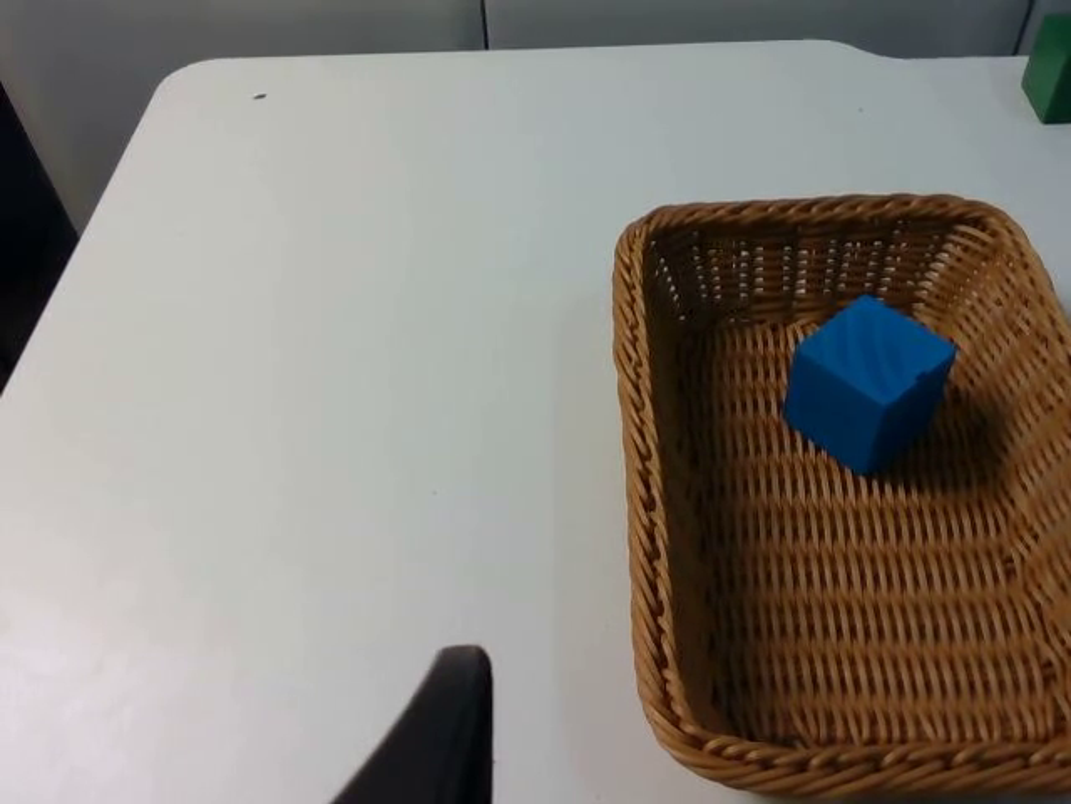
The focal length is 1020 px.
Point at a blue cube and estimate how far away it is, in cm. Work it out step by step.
Location: (867, 376)
Endpoints: (825, 449), (904, 317)
Size in the image = sqrt((904 - 825)^2 + (449 - 317)^2) = 154 px
True size ≈ 7.0 cm
Depth = focal length * true size / size in the image = 1020 * 7.0 / 154 = 46.4 cm
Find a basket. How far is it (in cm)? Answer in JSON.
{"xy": [845, 635], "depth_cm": 42.8}
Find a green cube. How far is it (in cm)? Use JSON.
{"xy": [1046, 79], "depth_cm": 65.9}
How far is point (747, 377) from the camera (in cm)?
52.5
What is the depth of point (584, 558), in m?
0.468
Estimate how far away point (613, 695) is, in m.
0.423
